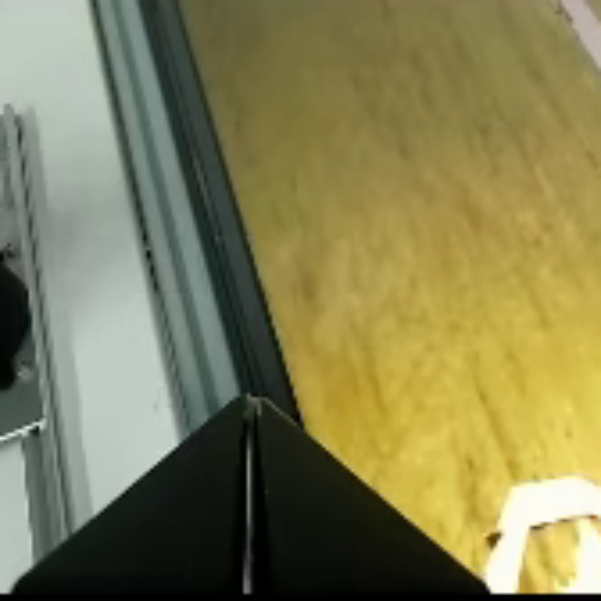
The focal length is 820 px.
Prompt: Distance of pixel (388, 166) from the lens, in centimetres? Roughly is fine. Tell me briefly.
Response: The depth of pixel (388, 166) is 53 cm.

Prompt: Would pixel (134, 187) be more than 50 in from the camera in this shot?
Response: no

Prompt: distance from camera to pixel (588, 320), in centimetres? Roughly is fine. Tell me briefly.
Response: The distance from the camera to pixel (588, 320) is 44 cm.

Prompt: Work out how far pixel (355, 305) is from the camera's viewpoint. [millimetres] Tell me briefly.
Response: Pixel (355, 305) sits 491 mm from the camera.

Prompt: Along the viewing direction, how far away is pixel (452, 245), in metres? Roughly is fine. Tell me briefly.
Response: The distance between the lens and pixel (452, 245) is 0.49 m.

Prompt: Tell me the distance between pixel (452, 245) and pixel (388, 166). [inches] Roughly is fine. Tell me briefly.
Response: In the real scene, pixel (452, 245) and pixel (388, 166) are separated by 3 in, point to point.

